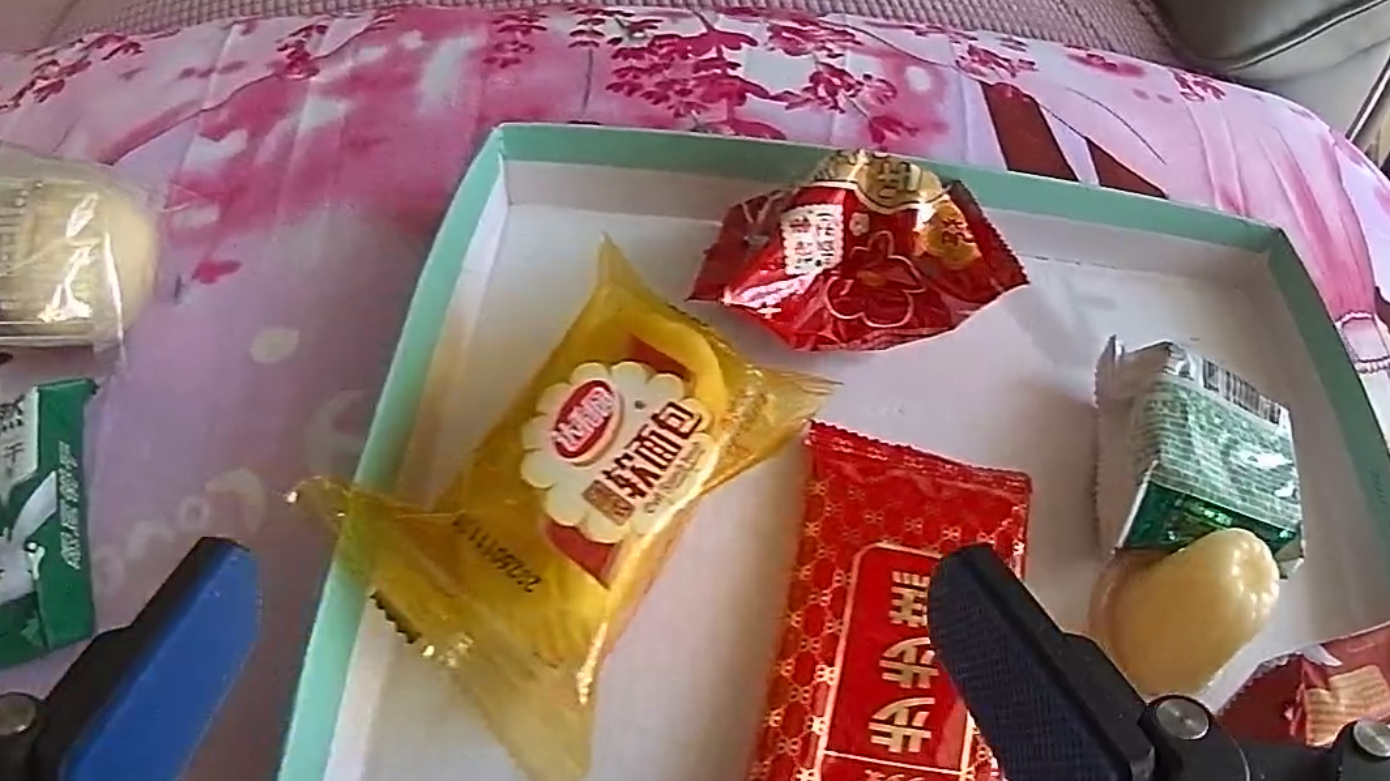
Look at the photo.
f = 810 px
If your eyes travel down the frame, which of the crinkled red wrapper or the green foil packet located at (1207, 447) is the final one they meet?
the green foil packet

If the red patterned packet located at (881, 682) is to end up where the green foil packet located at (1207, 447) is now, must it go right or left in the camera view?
right

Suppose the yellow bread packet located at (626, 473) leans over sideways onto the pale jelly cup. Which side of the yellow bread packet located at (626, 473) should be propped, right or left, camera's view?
right

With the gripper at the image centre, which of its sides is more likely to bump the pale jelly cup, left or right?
right

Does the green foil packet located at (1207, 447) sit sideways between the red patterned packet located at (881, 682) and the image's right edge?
yes

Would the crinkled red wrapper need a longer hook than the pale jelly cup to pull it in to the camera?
yes

